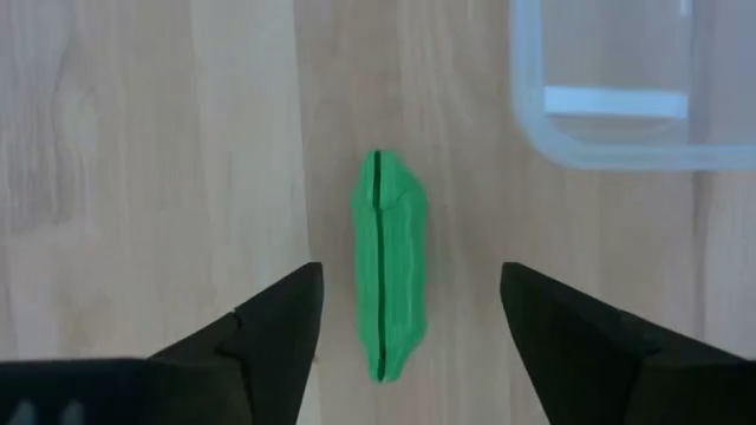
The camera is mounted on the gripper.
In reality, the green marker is 0.03 m wide.
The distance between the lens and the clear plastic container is 0.18 m.
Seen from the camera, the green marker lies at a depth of 0.15 m.
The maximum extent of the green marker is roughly 0.09 m.
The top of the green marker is 0.03 m above the table.
